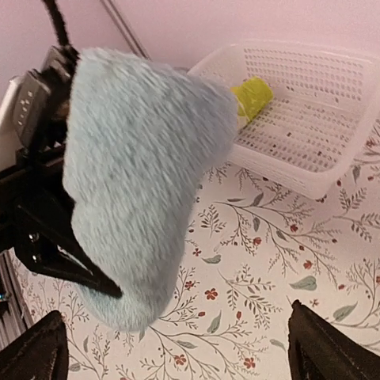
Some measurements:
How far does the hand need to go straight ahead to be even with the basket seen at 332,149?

About 29.6 cm along the axis.

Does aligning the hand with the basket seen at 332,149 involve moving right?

Yes.

